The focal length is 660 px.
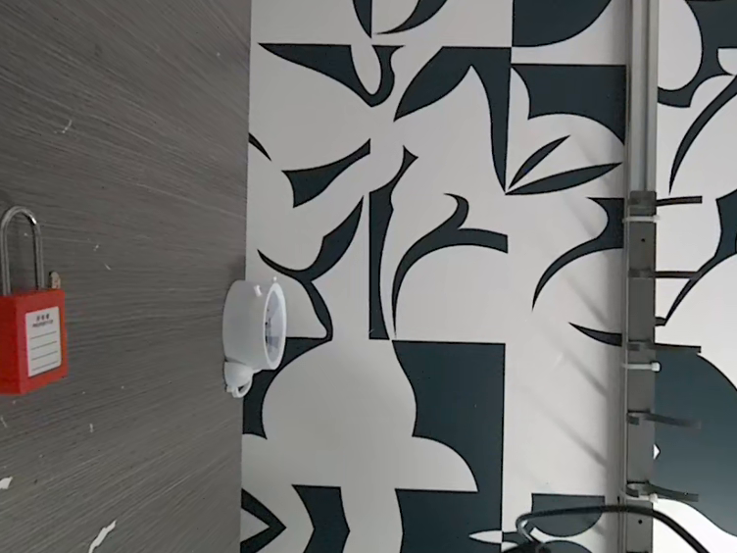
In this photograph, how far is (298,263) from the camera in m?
0.799

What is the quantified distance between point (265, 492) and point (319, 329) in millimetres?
194

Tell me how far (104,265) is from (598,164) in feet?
1.793

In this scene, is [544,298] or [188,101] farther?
[544,298]

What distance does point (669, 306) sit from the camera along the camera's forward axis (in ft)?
2.399

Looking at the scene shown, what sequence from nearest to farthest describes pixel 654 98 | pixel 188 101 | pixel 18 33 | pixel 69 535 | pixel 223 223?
pixel 18 33 → pixel 69 535 → pixel 188 101 → pixel 223 223 → pixel 654 98

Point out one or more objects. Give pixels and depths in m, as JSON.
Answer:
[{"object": "red padlock", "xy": [24, 344], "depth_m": 0.343}]

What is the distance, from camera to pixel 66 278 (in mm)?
412

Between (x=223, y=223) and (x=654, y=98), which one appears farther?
(x=654, y=98)

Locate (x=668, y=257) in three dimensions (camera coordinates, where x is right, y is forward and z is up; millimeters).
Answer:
(352, 733, 21)

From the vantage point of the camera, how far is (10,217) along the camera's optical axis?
1.157 feet

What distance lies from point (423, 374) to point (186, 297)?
0.305 m

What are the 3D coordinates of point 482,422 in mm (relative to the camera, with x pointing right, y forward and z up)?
(139, 761, -160)

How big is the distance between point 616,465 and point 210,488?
451mm

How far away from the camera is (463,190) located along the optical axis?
0.773 meters

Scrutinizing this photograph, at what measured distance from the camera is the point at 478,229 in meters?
0.769

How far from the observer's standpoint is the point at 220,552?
2.182 ft

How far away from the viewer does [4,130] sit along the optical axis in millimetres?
359
